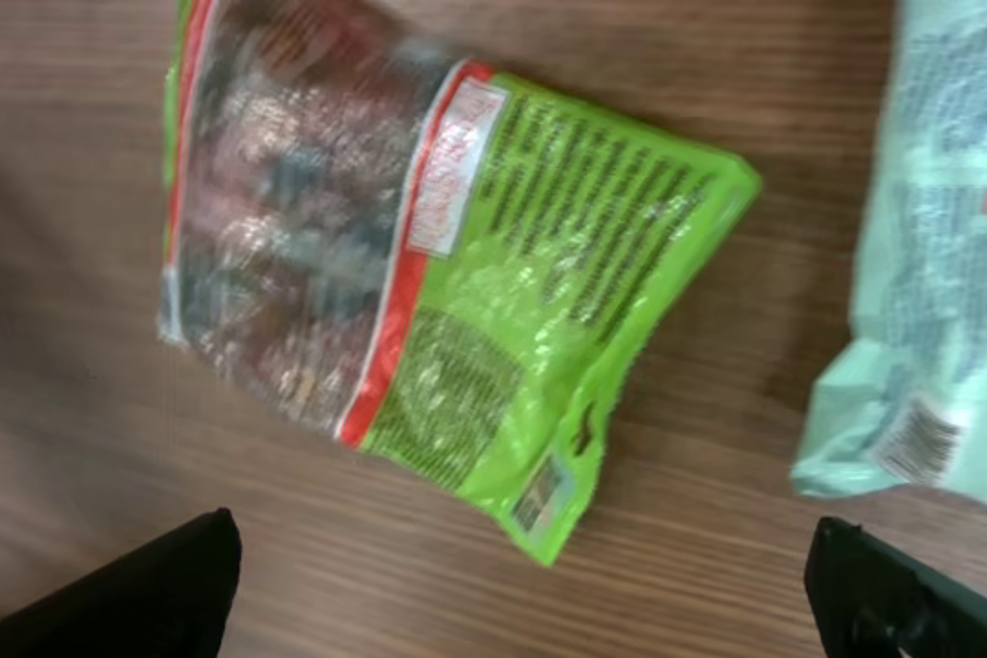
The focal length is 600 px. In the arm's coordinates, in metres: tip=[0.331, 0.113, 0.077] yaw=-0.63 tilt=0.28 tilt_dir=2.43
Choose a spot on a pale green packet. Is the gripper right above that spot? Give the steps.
Pale green packet: at (964, 393)
Spot straight below the gripper: (597, 356)
Error right in the image ≈ 0.078 m
Error up in the image ≈ 0.010 m (as if seen from straight overhead; perspective puts the point's pixel below the landing spot)
Image right, in the arm's axes = (cos(yaw), sin(yaw)) = (cos(-0.63), sin(-0.63)) = (0.808, -0.589)
Image up, in the arm's axes = (-sin(yaw), cos(yaw)) = (0.589, 0.808)
Move = error right * image right + error up * image up = 0.078 * (0.808, -0.589) + 0.010 * (0.589, 0.808) = (0.069, -0.038) m
Target = tip + move = (0.331, 0.113) + (0.069, -0.038) = (0.400, 0.075) m
Distance to move = sqrt(0.069^2 + (-0.038)^2) = 0.079 m
Lined up (within 0.02 m)? 0.079 >= 0.02, so no
